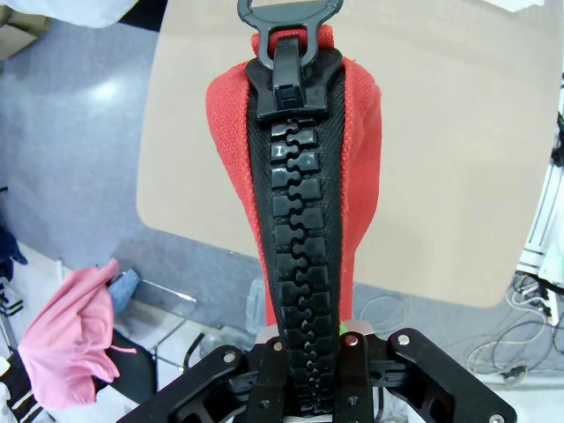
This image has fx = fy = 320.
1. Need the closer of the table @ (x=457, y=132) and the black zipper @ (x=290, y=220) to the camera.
the black zipper
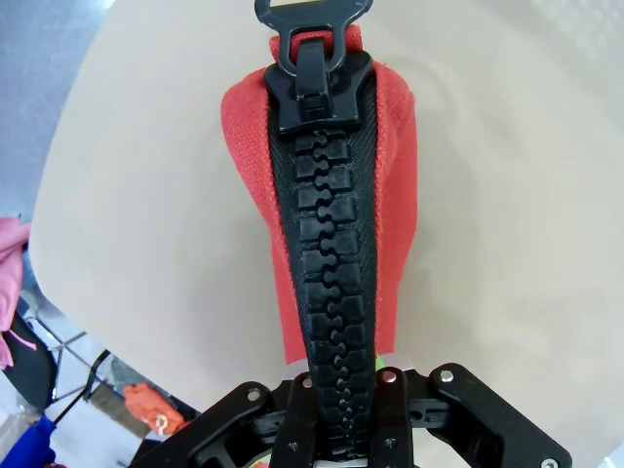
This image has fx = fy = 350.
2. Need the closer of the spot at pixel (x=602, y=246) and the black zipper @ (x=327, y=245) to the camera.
the black zipper @ (x=327, y=245)
